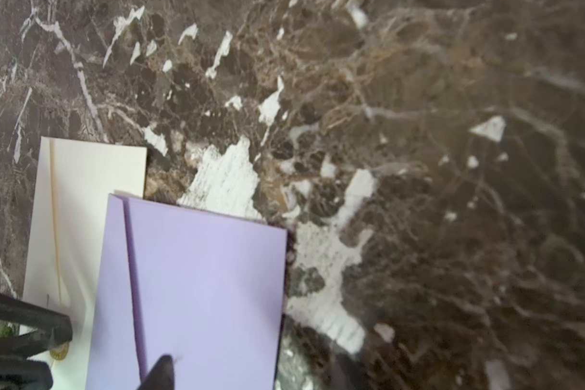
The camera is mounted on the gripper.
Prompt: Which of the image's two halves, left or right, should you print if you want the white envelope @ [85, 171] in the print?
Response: left

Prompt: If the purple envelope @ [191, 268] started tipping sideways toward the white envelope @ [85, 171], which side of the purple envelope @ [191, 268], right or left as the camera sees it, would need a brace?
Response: left

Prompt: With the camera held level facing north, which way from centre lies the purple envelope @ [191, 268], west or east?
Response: west

